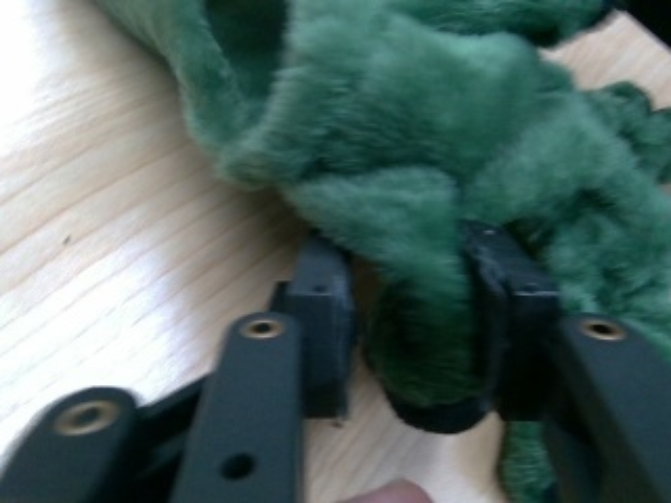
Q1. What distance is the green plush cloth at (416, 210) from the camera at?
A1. ~9 centimetres

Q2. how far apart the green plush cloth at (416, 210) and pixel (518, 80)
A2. ~4 centimetres

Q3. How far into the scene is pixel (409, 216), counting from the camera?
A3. ~9 centimetres

